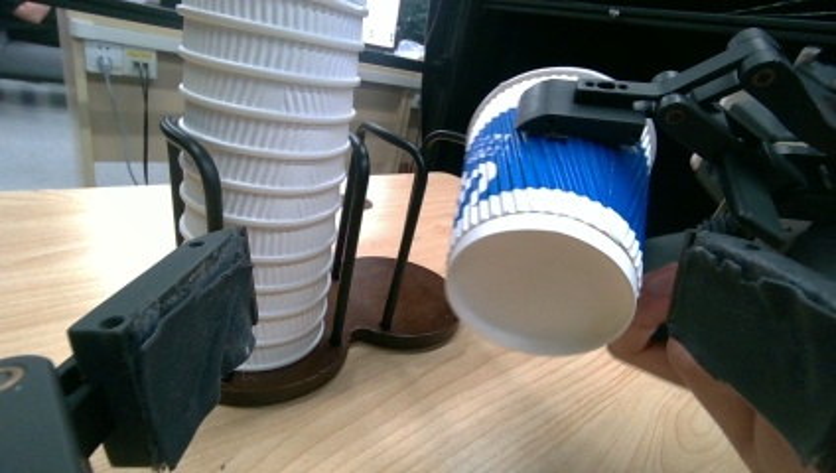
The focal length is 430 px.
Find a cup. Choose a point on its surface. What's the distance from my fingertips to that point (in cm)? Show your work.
Where the fingertips would meet: pixel (454, 265), depth ≈ 11.4 cm
Cup: pixel (545, 261), depth ≈ 11.7 cm
Forward = object depth − fingertip depth = 11.7 − 11.4 = 0.3 cm
Right of the fingertips ≈ 2.5 cm
Down from the fingertips ≈ -0.1 cm
Distance = √(forward² + right² + down²) = √(0.3² + 2.5² + (-0.1)²) = 2.5 cm
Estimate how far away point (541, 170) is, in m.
0.127
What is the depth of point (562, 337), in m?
0.133
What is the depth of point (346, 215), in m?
0.233
